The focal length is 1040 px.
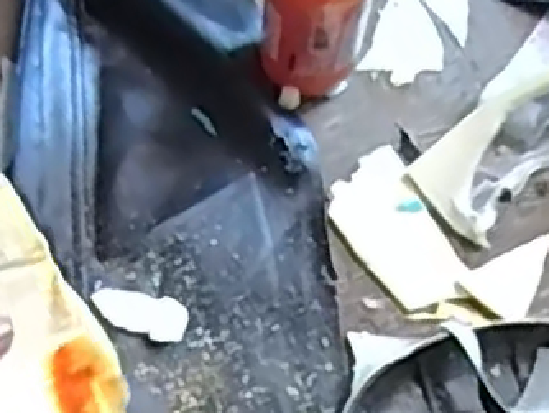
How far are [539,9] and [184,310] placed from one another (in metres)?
0.34

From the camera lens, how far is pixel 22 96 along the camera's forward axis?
0.67 meters

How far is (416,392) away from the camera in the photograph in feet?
2.05

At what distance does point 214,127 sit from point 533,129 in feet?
0.68

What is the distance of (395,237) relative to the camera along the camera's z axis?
0.68m

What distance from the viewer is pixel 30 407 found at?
452 mm

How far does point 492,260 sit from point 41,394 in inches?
13.12

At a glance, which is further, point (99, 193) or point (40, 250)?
point (99, 193)

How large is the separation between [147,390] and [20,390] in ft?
0.58

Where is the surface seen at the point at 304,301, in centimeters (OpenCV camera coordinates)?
(1.9, 6.0, 65.4)

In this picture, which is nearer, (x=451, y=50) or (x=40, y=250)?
(x=40, y=250)

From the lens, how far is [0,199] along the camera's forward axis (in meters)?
0.44

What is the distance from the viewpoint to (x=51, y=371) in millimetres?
460

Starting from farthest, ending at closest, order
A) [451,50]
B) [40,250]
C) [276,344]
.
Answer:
[451,50]
[276,344]
[40,250]

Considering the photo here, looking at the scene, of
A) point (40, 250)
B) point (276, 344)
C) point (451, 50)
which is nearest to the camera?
point (40, 250)

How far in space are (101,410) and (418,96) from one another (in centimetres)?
36.9

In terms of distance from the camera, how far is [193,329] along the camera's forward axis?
640mm

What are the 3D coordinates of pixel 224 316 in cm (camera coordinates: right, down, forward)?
(-3.1, 6.9, 64.6)

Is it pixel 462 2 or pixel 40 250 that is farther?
pixel 462 2

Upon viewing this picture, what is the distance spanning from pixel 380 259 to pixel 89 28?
0.846ft

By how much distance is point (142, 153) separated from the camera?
681mm

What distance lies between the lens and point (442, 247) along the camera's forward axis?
2.233ft

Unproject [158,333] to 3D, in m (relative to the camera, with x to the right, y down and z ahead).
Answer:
(-0.071, 0.077, 0.631)
